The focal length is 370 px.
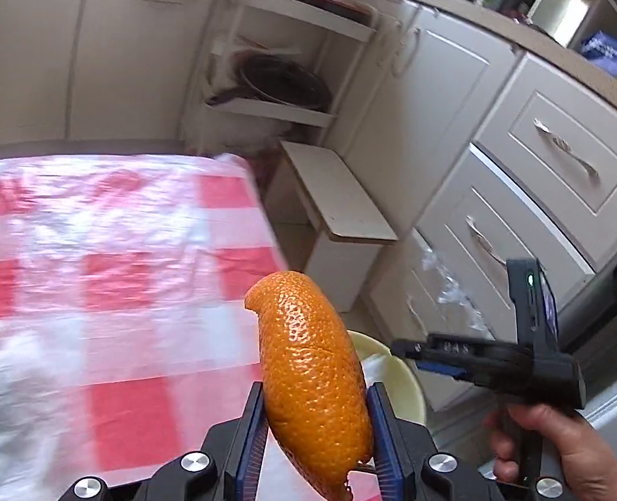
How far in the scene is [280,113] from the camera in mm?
915

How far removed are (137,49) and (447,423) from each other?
1286 mm

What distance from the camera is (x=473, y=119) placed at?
61.8 centimetres

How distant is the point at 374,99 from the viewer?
864 mm

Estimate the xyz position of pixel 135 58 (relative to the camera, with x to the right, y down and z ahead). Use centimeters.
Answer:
(-48.1, -55.8, 84.7)

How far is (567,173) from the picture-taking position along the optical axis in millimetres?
460

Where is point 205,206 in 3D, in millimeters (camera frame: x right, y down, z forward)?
(-100, -45, 347)

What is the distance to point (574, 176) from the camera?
44.8 centimetres

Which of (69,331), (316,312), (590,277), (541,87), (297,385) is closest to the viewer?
(297,385)

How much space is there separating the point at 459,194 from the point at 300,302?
0.62 m

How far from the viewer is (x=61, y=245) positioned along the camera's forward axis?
0.820 feet

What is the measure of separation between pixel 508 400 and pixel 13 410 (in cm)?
33.1

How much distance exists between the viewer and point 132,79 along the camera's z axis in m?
0.89

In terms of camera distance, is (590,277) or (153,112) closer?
(590,277)

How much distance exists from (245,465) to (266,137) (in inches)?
39.98

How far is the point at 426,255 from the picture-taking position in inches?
28.46

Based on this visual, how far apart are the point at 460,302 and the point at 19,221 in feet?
2.22

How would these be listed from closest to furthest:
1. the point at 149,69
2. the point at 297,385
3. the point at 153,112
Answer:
1. the point at 297,385
2. the point at 149,69
3. the point at 153,112

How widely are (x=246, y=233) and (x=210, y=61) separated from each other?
30.92 inches

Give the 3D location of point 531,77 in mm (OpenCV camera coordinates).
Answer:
(379, -317, 497)

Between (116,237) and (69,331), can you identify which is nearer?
(69,331)

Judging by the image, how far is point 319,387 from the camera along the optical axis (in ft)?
0.30

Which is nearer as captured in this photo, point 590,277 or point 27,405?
point 27,405
